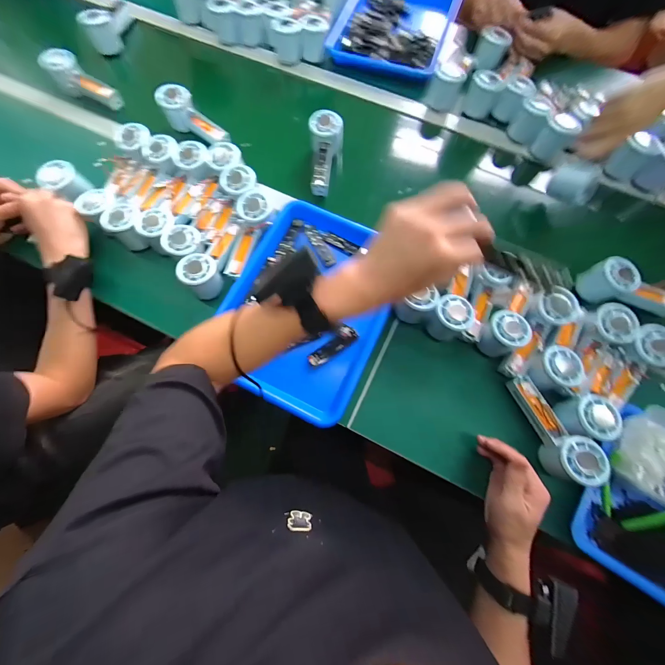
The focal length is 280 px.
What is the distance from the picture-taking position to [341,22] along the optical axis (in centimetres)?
66.7

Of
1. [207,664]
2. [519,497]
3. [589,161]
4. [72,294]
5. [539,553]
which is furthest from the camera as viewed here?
[539,553]

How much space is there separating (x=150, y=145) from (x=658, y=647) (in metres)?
1.215

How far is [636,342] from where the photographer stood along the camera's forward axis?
0.413 metres

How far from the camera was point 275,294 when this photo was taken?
0.287m

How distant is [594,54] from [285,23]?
2.788 ft

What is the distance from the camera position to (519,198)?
0.713 m

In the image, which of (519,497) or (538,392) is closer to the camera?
(519,497)

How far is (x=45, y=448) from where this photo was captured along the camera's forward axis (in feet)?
1.582

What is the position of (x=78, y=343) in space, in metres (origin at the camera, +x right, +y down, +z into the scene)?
(-0.432, 0.019, 0.484)

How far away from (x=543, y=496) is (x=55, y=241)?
79.3cm

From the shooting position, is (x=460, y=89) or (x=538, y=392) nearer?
(x=538, y=392)

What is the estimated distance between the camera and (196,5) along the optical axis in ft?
2.205

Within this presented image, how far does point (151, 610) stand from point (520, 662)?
444 mm

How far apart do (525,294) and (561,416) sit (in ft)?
0.618

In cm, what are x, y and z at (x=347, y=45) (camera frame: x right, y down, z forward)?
(3.6, -67.6, 67.0)

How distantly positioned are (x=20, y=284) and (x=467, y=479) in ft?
3.145

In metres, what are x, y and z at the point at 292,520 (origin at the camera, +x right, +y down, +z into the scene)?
(-0.038, 0.176, 0.265)

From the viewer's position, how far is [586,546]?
377 mm

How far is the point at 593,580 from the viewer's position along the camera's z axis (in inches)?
20.07

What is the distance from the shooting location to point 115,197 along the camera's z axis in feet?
1.655

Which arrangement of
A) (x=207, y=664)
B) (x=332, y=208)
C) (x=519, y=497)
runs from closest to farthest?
(x=207, y=664) → (x=519, y=497) → (x=332, y=208)

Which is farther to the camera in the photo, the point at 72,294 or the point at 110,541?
the point at 72,294
